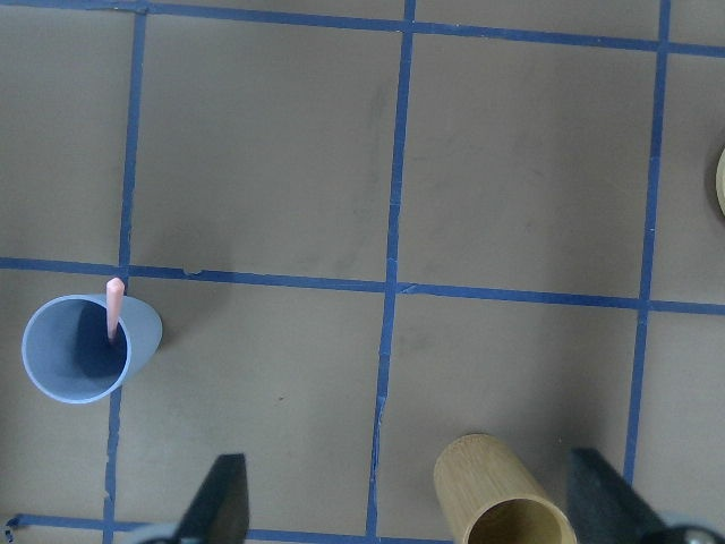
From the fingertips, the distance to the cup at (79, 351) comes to 37.5 centimetres.
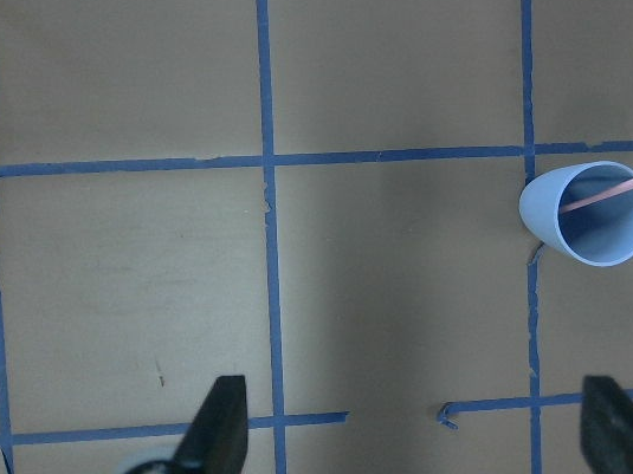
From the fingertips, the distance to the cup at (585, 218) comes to 37.7 centimetres.
